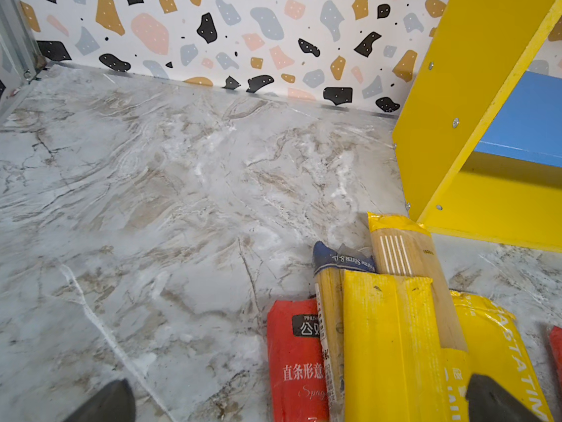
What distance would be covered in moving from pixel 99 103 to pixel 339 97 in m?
0.41

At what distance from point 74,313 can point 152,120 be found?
286mm

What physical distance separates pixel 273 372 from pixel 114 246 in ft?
0.71

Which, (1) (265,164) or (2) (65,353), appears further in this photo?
(1) (265,164)

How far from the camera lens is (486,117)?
12.49 inches

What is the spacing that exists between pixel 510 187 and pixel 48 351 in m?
0.63

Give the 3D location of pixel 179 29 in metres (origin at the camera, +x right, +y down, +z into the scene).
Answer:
(-0.163, -0.276, 0.559)

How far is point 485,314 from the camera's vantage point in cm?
34.4

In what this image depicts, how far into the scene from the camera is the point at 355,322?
0.28 meters

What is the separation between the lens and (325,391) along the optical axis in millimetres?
276

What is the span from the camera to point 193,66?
0.60 metres

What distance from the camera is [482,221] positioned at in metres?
0.46

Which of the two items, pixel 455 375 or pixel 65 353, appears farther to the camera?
pixel 65 353

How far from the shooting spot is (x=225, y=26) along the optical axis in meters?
0.55

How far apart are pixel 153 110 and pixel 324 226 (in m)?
0.32

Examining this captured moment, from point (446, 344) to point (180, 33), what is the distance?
566 mm

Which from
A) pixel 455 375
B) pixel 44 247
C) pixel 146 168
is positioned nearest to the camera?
pixel 455 375

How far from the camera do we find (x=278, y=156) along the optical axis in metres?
0.50

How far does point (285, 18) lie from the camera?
54.0cm

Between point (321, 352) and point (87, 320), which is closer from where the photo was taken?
point (321, 352)

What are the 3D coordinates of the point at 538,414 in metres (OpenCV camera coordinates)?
(0.235, 0.173, 0.285)

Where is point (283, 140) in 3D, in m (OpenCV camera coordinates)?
(0.006, -0.103, 0.528)

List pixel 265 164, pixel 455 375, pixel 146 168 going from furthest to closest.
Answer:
pixel 265 164
pixel 146 168
pixel 455 375
